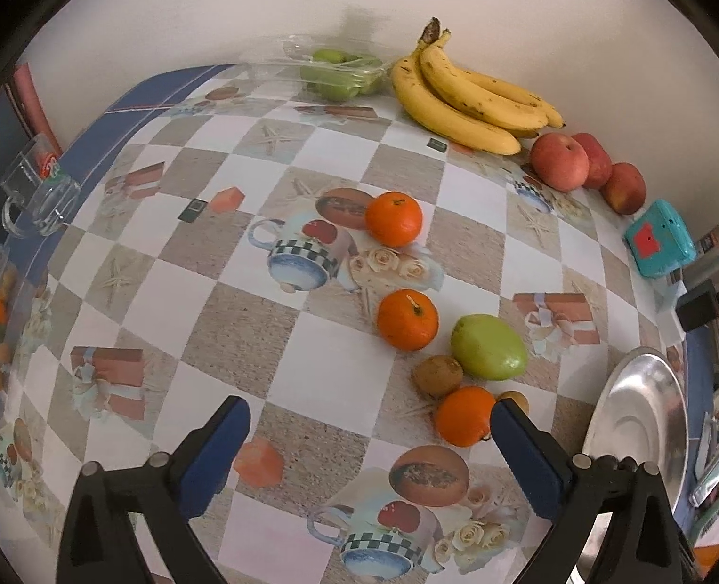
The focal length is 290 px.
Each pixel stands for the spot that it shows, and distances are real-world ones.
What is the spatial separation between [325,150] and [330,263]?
125 millimetres

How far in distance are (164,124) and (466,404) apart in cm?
43.5

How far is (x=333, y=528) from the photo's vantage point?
0.419 ft

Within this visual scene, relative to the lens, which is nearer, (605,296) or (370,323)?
(370,323)

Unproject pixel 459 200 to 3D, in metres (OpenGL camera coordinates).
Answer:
(0.088, 0.082, -0.238)

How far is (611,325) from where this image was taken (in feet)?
0.668

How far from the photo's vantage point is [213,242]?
0.666 ft

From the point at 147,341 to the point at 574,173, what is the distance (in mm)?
429

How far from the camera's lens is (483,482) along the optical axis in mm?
146

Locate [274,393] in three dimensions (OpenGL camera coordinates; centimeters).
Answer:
(-5.2, -6.1, -16.2)

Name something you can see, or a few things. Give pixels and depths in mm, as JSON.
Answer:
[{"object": "green mango", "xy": [488, 347], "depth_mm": 152}]

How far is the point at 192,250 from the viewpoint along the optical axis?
0.199 metres

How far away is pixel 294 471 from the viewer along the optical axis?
0.143 meters

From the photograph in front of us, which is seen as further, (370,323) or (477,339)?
(370,323)

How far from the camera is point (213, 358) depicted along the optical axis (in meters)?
0.167

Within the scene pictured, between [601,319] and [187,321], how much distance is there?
1.160 ft

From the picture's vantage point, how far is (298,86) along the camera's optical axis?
317 millimetres

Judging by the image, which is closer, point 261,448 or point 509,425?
point 509,425
